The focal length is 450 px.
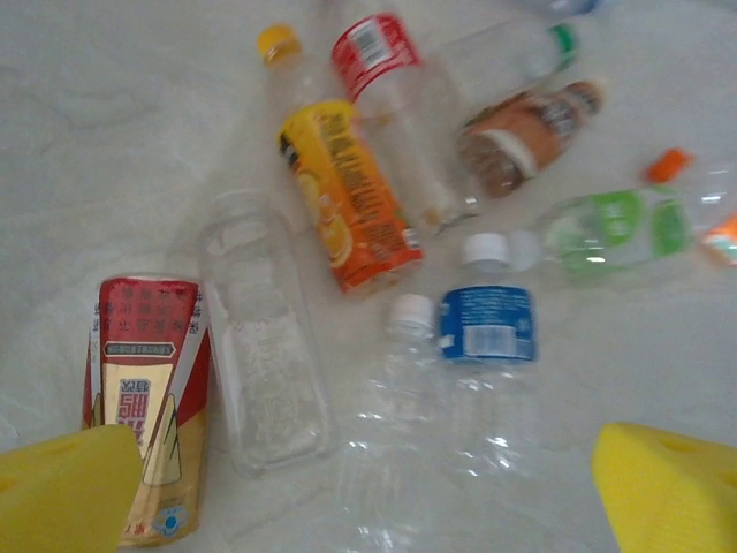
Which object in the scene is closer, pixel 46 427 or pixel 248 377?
pixel 248 377

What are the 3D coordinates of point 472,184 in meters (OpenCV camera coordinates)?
(0.080, -0.067, 0.325)

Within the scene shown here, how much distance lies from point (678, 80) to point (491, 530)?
463 millimetres

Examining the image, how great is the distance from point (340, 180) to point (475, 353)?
140 millimetres

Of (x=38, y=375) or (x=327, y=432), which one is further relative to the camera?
(x=38, y=375)

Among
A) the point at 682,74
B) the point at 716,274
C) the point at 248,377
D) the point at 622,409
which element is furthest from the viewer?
the point at 682,74

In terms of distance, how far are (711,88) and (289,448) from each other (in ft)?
1.76

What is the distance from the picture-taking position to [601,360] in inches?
14.26

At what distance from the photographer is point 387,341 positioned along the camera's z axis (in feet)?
1.09

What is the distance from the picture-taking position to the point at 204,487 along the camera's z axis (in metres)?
0.29

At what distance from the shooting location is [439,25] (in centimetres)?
41.1

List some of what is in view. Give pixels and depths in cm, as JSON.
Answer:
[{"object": "red-and-gold labelled bottle", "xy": [144, 403], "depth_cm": 23.4}]

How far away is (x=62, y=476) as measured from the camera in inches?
2.78

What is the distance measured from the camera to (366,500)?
30.4cm

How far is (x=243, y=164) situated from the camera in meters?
0.34

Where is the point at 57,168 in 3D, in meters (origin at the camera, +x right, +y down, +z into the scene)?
(-0.217, -0.078, 0.318)

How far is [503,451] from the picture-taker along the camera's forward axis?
0.33m

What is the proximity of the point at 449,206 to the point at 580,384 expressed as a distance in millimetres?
178
